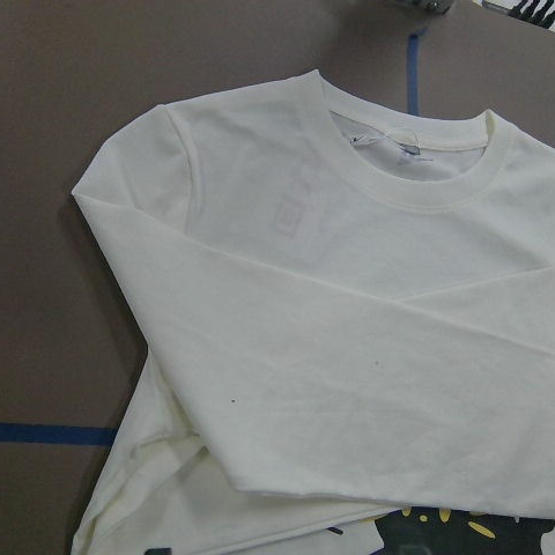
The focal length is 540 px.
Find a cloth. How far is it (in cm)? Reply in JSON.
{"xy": [369, 289], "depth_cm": 39.0}
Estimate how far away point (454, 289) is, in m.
0.415
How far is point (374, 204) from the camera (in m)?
0.410
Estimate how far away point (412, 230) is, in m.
0.415
